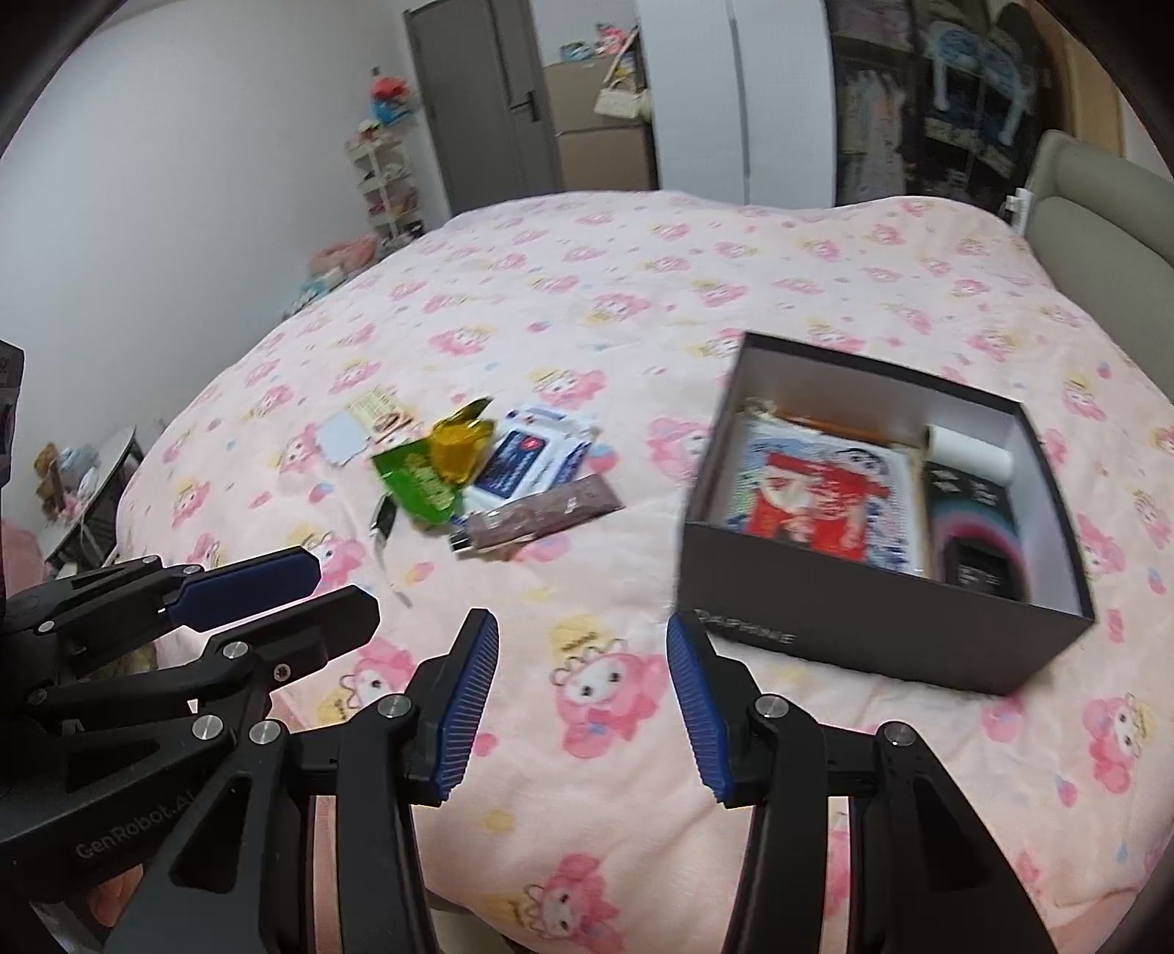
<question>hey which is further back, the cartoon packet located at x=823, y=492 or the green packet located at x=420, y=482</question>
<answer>green packet</answer>
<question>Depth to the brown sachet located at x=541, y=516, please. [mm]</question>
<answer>369</answer>
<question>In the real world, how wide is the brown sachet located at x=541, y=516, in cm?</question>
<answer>3.7</answer>
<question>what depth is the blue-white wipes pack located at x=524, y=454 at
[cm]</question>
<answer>42.3</answer>
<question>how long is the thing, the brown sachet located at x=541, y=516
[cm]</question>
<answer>14.5</answer>
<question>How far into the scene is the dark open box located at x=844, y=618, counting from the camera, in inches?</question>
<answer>9.0</answer>
